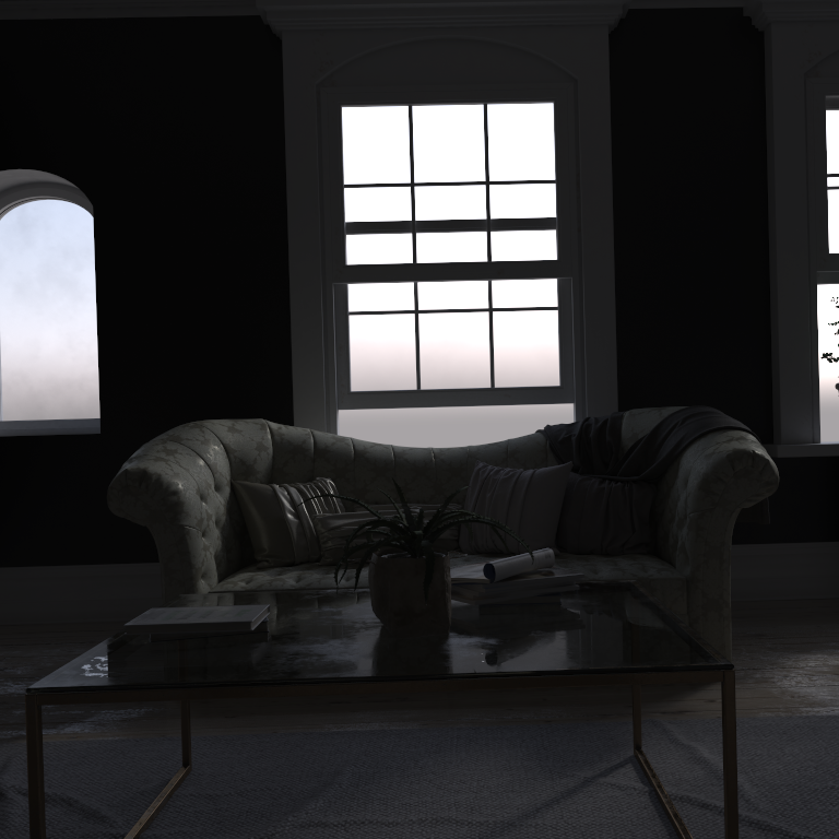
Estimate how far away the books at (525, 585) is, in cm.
278.4
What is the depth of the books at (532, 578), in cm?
278.3
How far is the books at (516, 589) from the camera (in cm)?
279.0
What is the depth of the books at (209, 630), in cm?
249.1
